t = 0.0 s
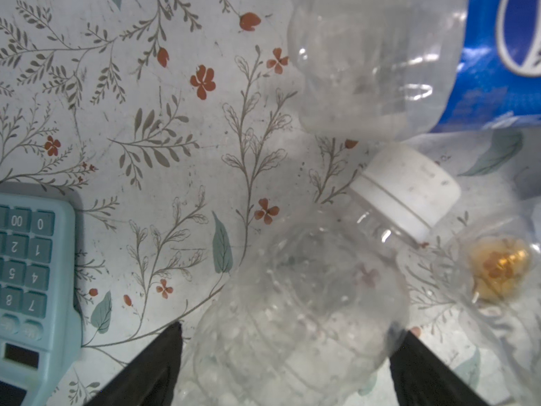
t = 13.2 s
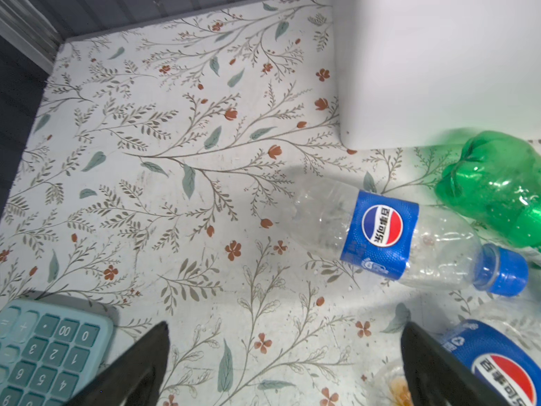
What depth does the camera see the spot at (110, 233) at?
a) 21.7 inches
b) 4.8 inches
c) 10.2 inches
c
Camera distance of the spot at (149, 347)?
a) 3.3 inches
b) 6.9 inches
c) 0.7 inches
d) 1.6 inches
a
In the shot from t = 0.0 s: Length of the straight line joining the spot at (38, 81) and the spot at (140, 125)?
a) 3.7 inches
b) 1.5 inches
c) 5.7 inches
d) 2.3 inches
a
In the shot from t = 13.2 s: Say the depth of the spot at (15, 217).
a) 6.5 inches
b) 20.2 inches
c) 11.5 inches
c
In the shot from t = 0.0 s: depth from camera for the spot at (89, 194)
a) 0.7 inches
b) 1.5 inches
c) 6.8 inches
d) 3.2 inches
c
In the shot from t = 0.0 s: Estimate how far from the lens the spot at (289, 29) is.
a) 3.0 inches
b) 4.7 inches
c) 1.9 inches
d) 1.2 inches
b
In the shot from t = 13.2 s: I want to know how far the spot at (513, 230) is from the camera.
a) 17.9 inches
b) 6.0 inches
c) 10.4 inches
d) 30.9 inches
b
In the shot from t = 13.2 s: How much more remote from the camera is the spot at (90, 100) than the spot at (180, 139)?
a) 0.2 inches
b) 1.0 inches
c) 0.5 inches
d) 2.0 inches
d
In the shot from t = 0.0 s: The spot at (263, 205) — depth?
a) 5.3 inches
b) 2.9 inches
a
